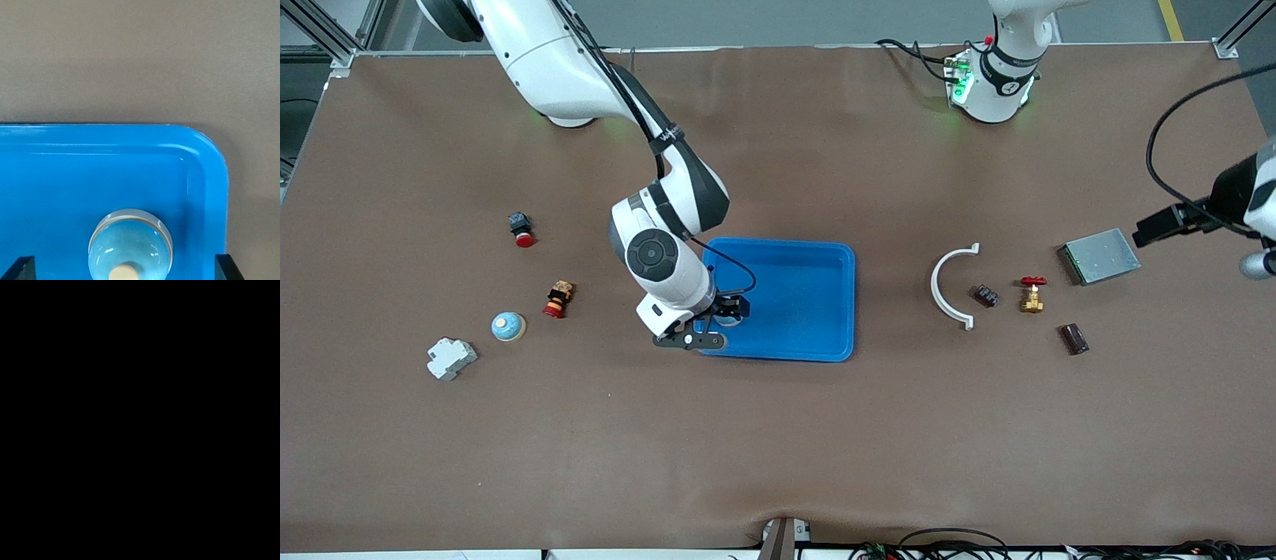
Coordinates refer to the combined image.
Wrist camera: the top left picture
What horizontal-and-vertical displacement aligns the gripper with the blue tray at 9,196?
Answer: 9.6 cm to the left, then 1.4 cm up
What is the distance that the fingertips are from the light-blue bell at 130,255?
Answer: 3.9 cm
